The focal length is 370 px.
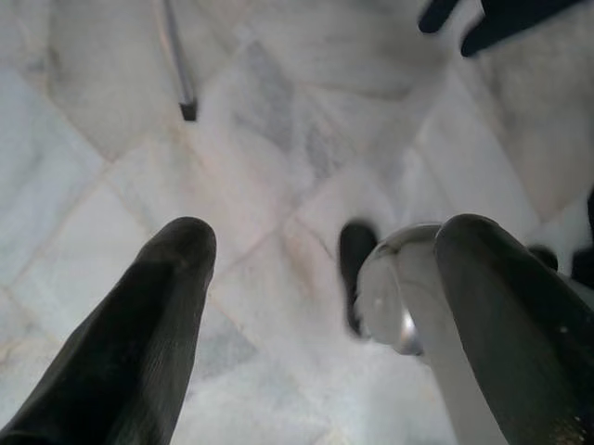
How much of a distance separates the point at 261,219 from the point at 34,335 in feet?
1.45

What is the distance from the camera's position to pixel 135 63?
0.62 meters

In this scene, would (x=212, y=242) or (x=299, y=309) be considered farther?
(x=299, y=309)

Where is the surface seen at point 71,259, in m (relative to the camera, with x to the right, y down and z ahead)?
(-0.388, 0.060, 0.632)

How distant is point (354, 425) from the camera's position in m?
0.63

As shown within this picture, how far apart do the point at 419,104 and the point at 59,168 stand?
2.034 ft

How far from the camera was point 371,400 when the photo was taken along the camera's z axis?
626mm

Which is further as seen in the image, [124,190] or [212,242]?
[124,190]

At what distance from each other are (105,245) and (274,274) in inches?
11.54

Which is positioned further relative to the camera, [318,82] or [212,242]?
[318,82]

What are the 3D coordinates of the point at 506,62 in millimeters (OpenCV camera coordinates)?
(347, -270, 615)

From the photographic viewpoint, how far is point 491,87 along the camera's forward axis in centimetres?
61.7

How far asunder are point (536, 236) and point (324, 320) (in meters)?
0.39

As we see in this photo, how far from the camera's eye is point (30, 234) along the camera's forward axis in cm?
63.3

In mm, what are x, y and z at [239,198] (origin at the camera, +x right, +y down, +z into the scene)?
(-98, -42, 624)

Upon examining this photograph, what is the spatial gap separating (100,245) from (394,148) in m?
0.52

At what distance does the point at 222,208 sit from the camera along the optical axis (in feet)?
2.05

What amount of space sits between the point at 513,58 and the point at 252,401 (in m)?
0.72

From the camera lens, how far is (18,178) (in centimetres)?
63.2

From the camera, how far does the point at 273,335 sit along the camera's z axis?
626mm

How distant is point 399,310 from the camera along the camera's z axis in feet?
0.93
